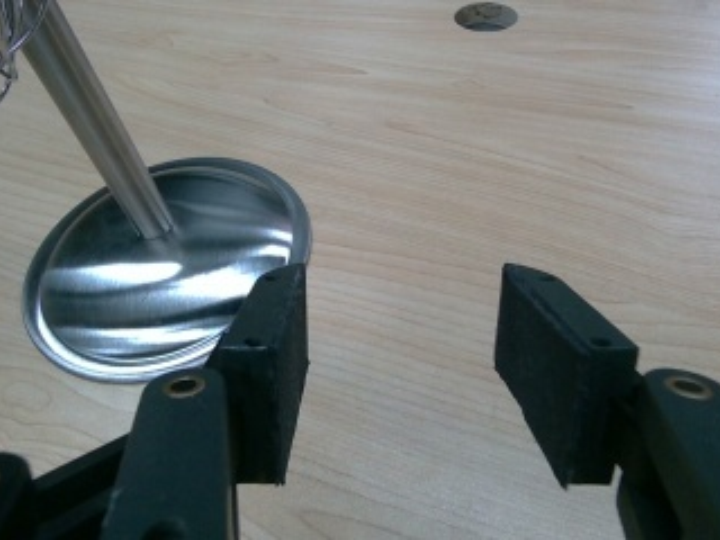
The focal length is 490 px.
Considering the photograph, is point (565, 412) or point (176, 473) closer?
point (176, 473)

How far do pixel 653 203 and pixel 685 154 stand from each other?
4.8cm

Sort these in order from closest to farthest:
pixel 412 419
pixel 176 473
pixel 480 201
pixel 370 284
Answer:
pixel 176 473, pixel 412 419, pixel 370 284, pixel 480 201

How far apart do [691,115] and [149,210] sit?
31.0 centimetres

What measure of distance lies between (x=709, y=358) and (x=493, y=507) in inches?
4.28

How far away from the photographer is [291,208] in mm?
263

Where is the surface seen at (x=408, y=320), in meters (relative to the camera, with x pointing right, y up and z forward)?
(0.022, -0.023, 0.218)

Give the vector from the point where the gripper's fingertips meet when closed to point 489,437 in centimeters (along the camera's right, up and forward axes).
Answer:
(4.0, -5.7, 7.1)

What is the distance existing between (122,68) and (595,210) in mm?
356

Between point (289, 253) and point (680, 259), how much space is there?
186mm

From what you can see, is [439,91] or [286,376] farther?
[439,91]

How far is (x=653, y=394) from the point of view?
6.4cm

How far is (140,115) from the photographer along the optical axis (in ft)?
1.11

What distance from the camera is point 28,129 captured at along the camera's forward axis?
1.109ft

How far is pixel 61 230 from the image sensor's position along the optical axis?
10.47 inches

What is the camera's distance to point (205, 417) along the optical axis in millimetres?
63

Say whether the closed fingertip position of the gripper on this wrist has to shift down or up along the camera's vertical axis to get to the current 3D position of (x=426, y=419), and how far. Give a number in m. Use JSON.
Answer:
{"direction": "down", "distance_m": 0.052}

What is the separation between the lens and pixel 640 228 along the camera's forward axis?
9.45 inches

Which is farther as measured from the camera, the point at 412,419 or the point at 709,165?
the point at 709,165

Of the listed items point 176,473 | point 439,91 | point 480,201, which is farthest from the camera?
point 439,91

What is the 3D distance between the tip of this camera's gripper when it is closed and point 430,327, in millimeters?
107

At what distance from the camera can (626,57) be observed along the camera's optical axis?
0.33m

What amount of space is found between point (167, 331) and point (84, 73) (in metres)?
0.11

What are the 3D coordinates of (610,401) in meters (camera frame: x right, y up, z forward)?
(0.037, -0.019, 0.071)

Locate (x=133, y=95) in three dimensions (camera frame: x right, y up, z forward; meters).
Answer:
(-0.164, 0.127, 0.354)

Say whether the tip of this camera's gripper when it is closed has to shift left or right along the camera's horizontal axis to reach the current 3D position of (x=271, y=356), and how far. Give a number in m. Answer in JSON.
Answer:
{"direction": "left", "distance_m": 0.023}

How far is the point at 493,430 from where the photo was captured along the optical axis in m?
0.18
